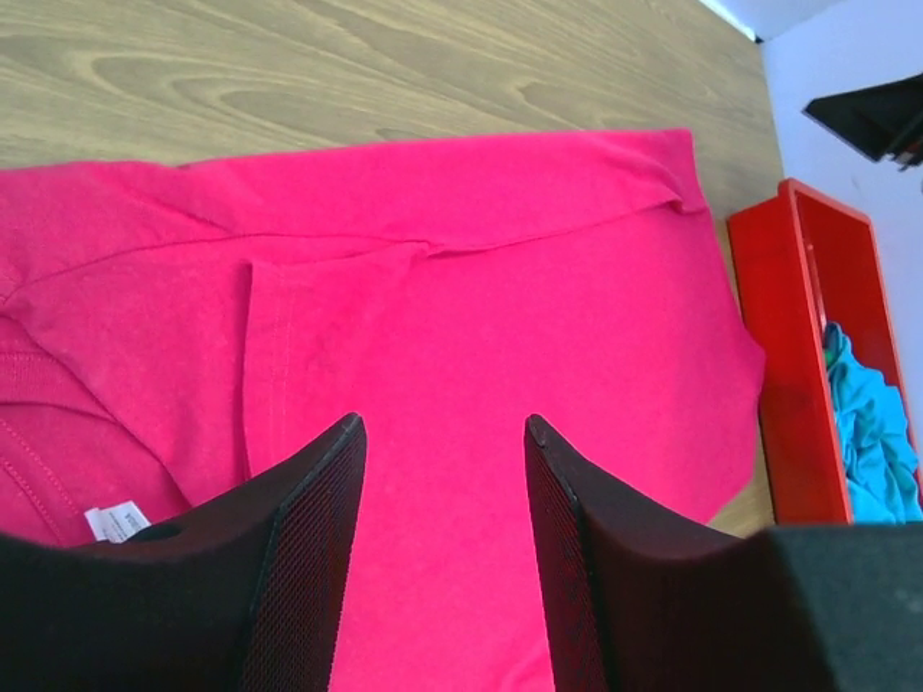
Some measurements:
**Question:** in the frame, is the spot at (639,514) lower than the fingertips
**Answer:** yes

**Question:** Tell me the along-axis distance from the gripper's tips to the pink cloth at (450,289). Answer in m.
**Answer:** 0.188 m

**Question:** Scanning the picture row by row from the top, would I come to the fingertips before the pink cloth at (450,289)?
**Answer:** no

